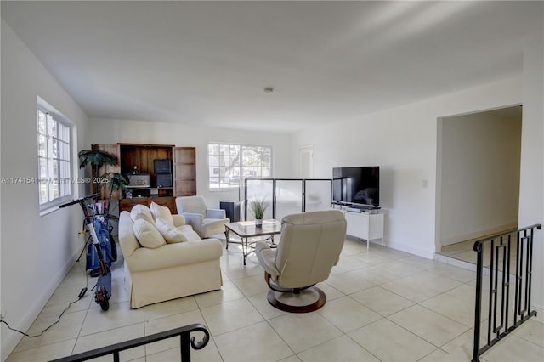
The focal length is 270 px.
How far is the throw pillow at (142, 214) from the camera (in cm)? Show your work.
Edges: (130, 215), (152, 215)
Real size ≈ 30.4 cm
Apparent size = 152 − 130 = 22 px
Distance from the camera = focal length × real size / apparent size = 270 × 30.4 / 22 = 373.1 cm
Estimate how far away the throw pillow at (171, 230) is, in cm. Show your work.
Edges: (155, 218), (185, 242)
Real size ≈ 42.9 cm
Apparent size = √((185 − 155)² + (242 − 218)²) = 38 px
Distance from the camera = focal length × real size / apparent size = 270 × 42.9 / 38 = 304.8 cm
